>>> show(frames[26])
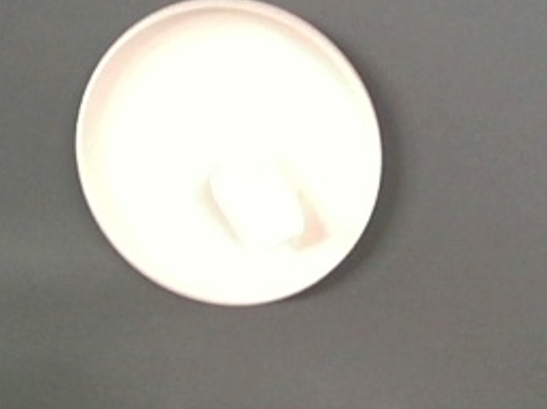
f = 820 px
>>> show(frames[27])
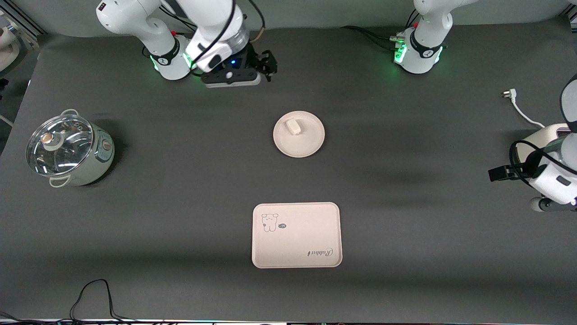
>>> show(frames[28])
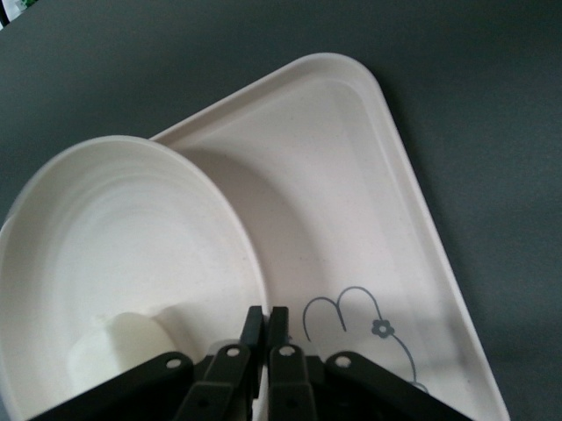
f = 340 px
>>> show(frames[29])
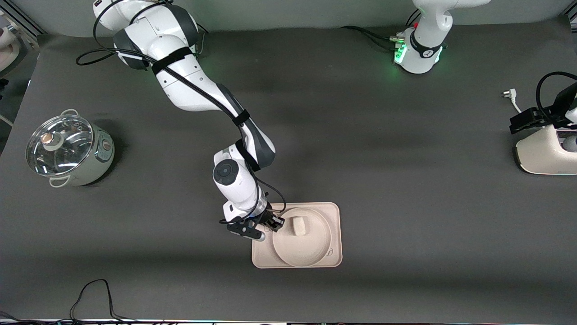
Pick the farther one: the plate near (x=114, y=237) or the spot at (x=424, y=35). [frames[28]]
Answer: The plate near (x=114, y=237).
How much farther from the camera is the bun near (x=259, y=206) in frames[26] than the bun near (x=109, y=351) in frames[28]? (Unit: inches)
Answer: 14.0 in.
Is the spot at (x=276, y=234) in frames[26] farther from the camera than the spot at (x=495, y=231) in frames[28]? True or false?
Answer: True.
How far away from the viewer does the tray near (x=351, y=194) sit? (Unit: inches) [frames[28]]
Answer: About 6.9 in.
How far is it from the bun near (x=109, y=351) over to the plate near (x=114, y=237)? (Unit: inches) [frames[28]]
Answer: About 2.6 in.
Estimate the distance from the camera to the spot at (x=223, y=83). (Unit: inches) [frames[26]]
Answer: About 21.0 in.
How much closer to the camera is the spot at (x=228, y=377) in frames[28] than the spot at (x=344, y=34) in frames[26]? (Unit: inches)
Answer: 16.2 in.
